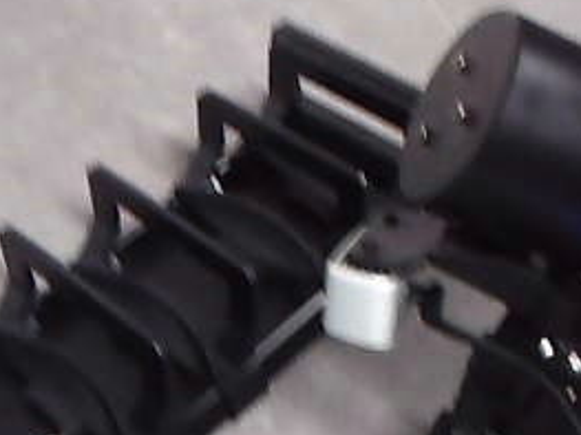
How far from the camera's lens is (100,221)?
491mm

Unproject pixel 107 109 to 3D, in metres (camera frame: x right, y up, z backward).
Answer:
(-0.112, 0.066, -0.612)

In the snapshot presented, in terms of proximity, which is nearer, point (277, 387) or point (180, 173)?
point (277, 387)

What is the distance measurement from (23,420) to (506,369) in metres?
0.240

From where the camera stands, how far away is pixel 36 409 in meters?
0.455

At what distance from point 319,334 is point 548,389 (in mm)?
196

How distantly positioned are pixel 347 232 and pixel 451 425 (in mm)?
146

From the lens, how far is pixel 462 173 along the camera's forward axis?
0.278 meters

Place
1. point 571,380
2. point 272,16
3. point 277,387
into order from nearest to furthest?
1. point 571,380
2. point 277,387
3. point 272,16

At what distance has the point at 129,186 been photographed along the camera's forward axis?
476 mm

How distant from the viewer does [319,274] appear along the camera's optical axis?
47.9 cm

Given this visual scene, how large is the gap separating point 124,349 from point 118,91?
0.216m

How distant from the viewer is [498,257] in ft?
1.013

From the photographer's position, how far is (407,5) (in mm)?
675

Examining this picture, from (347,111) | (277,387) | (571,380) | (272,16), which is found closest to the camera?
(571,380)

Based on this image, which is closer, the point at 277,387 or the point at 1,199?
the point at 277,387

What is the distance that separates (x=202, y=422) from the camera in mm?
439

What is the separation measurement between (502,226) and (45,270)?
22.6 cm

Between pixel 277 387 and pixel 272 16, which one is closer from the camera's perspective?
pixel 277 387

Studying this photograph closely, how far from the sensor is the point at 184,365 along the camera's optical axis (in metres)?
0.441

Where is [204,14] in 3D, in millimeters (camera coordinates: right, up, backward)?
(-58, 136, -676)

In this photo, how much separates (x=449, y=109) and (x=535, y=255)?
50 mm

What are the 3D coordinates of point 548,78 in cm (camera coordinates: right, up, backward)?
(6.8, 3.7, -27.1)
